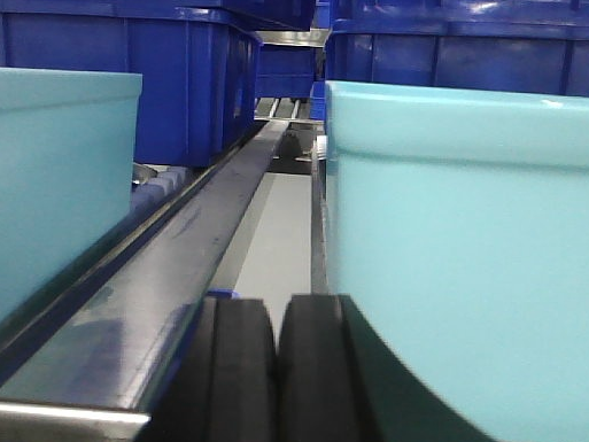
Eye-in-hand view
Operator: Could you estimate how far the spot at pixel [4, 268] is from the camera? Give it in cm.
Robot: 25.0 centimeters
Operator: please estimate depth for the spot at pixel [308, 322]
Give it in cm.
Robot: 10.2 centimeters
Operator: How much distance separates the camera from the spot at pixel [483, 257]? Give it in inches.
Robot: 7.9 inches
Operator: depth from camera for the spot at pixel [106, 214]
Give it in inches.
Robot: 14.5 inches
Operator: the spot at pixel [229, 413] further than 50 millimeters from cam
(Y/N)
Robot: Y
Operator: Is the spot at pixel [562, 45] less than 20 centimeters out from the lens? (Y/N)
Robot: N
